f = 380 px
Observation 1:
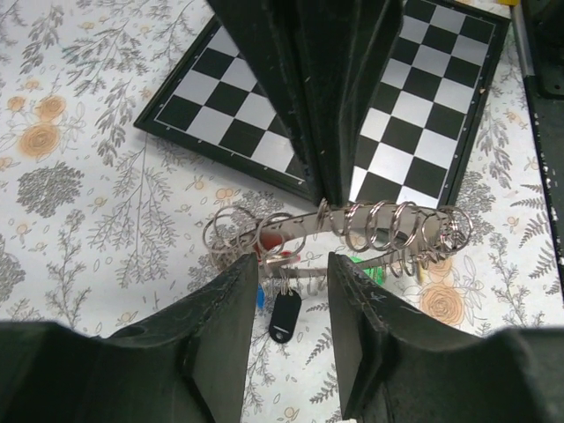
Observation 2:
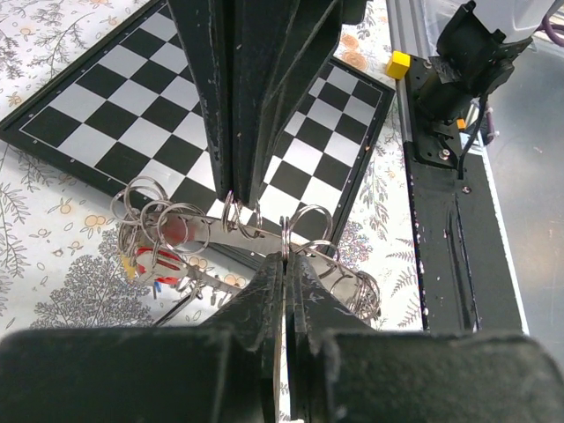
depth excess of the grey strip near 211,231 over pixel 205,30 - 2.6 inches
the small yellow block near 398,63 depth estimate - 20.7 inches
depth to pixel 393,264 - 15.7 inches
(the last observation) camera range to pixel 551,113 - 24.3 inches
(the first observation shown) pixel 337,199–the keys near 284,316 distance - 7.9 inches
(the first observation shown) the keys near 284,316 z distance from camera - 12.7 inches
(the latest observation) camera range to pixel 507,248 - 17.6 inches
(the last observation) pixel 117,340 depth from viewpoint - 1.3 inches
